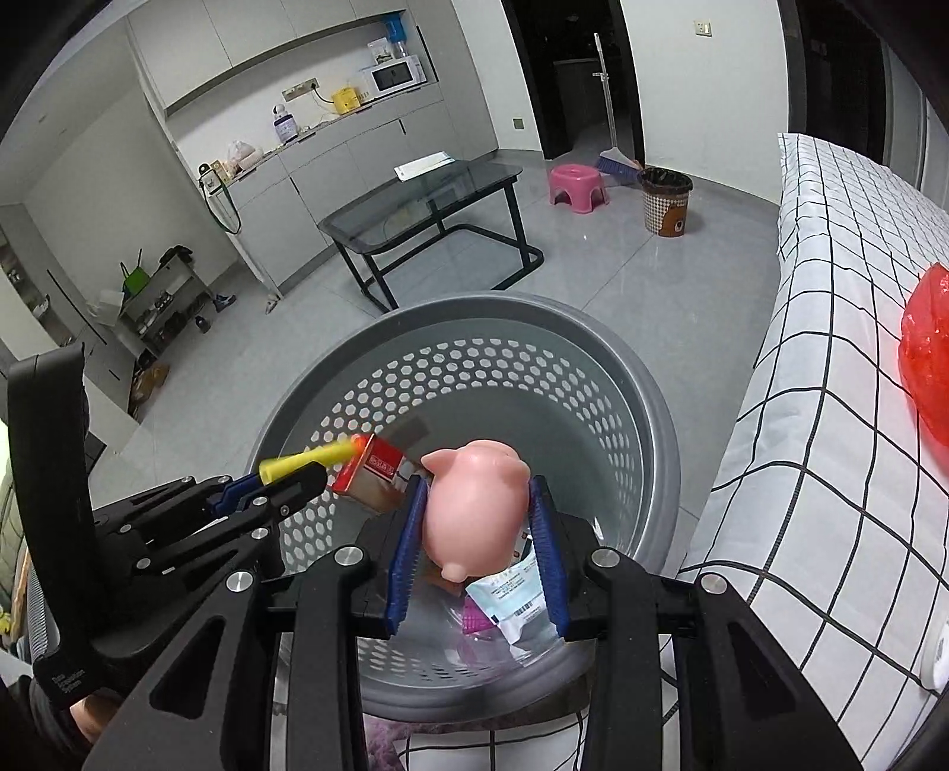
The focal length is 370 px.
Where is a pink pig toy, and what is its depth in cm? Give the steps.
Position in the image: (479, 496)
Edges: (475, 440), (477, 577)
Span in the image = √((477 - 475)² + (577 - 440)²) = 137 px
Actual span ≈ 4.3 cm
Depth = focal length · actual span / span in the image = 370 · 4.3 / 137 = 11.6 cm
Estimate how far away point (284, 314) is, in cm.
186.3
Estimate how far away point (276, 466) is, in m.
0.17
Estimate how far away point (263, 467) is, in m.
0.17
